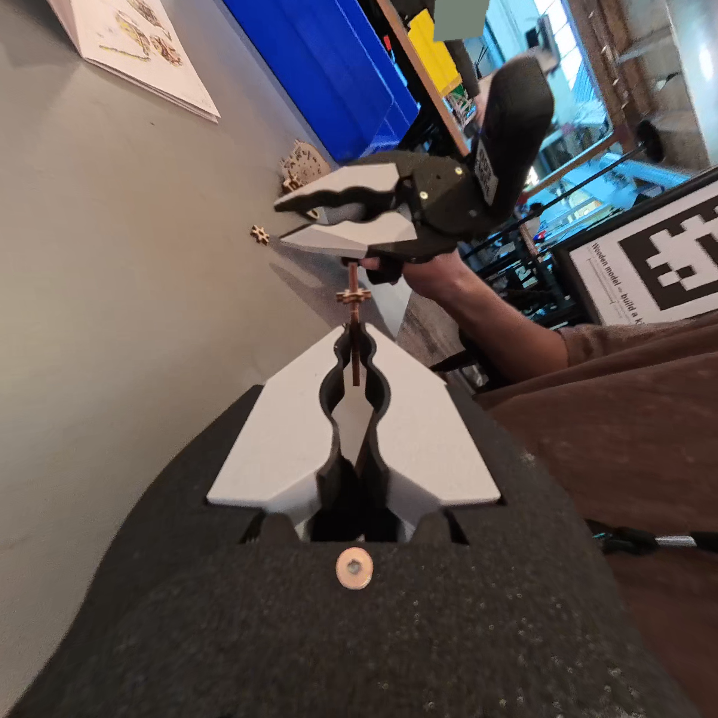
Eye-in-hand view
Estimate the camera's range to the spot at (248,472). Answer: Roughly 0.069 meters.
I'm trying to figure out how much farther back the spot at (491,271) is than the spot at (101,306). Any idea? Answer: Roughly 3.688 meters.
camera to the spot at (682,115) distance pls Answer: Roughly 4.328 meters.
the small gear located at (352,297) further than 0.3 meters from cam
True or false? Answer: False.
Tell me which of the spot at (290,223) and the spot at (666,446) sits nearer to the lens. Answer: The spot at (666,446).
